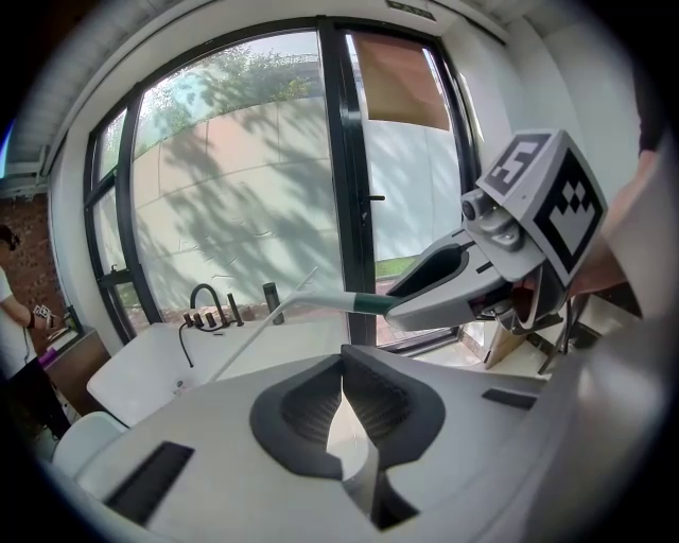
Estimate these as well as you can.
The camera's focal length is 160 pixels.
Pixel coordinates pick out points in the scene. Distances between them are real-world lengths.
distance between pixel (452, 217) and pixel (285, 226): 103 cm
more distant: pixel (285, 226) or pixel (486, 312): Pixel (285, 226)
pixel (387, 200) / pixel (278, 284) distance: 79 cm
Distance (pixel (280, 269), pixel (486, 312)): 93 cm
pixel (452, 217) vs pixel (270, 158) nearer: Pixel (270, 158)
